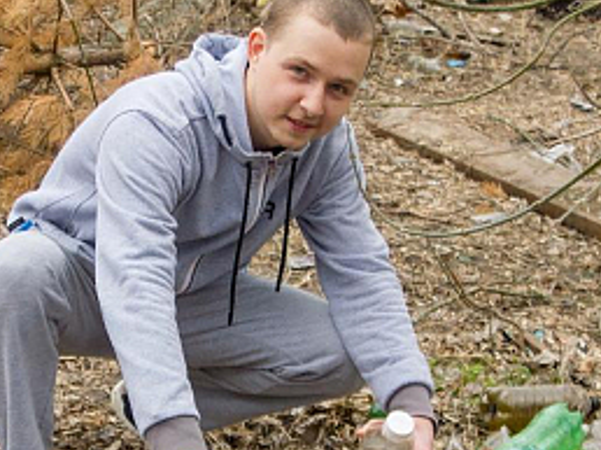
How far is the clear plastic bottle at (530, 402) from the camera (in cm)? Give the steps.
Opposite edges: (480, 411), (597, 405)
Real span ≈ 33.0 cm
Span in pixels = √((597 − 480)² + (411 − 405)²) = 117 px
Focal length ≈ 1300 px
Depth = focal length × real span / span in pixels = 1300 × 33.0 / 117 = 366.7 cm
